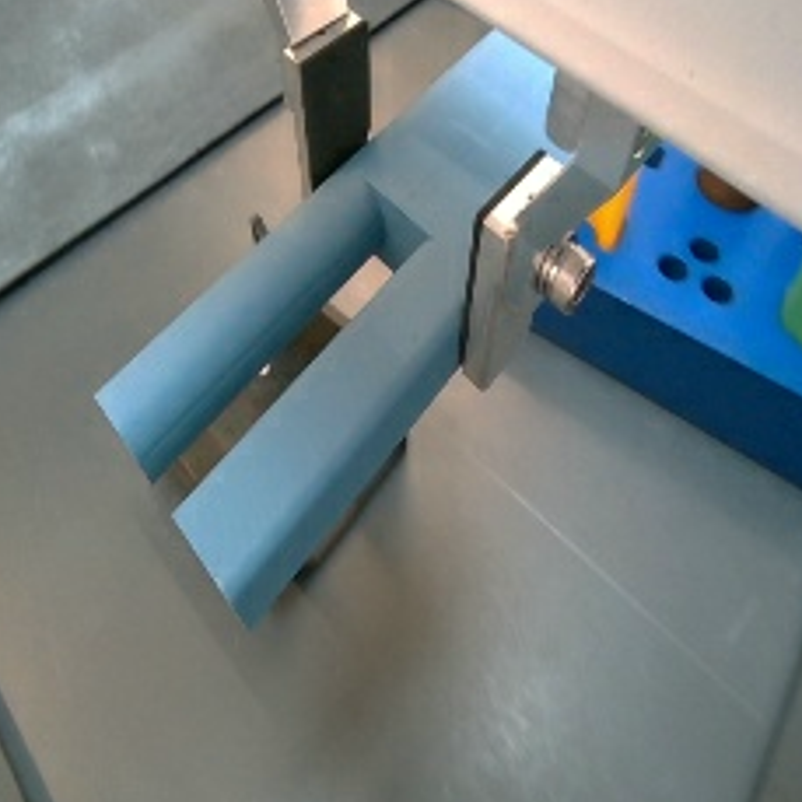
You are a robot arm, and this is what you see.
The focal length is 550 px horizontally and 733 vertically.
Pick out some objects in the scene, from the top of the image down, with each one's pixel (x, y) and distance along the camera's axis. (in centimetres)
1. brown peg: [723, 194], 35.9 cm
2. blue pegboard block: [411, 201], 14.4 cm
3. yellow peg: [611, 218], 33.9 cm

